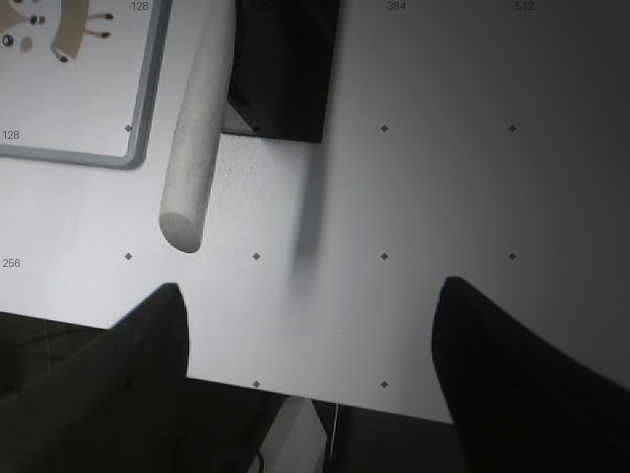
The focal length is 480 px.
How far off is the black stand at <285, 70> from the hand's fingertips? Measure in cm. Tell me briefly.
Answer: approx 25.3 cm
